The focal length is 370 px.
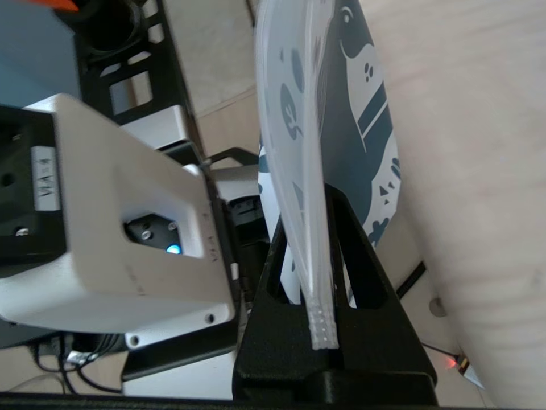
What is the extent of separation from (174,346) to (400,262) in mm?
696

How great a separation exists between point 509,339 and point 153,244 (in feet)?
1.313

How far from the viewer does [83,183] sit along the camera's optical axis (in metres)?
0.235

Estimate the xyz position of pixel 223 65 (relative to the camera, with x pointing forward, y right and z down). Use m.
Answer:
(1.274, -0.171, -0.482)

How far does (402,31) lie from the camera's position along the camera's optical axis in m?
0.258

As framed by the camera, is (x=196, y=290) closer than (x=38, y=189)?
No

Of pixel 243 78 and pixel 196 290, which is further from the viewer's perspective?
pixel 243 78

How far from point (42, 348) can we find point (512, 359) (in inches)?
19.77

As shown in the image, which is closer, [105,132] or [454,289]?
[454,289]

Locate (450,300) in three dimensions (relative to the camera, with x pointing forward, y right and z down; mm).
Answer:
(228, 113, 61)

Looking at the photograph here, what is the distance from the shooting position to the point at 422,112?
0.242m

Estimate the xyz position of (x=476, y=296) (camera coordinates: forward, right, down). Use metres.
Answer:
(0.211, 0.120, 0.054)

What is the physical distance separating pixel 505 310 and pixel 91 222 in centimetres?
25.2

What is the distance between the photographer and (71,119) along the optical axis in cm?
24.3

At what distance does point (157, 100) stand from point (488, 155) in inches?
16.48

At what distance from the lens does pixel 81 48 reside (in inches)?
21.33

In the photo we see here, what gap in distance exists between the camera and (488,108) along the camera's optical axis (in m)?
0.227

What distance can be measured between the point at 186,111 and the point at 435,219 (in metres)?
0.367

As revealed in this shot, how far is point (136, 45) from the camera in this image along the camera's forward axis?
0.523 m

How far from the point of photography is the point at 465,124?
230mm

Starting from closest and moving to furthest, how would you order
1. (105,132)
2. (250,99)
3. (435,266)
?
(435,266), (105,132), (250,99)

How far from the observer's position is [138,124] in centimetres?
49.4

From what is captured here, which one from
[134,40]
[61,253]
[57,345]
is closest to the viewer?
[61,253]
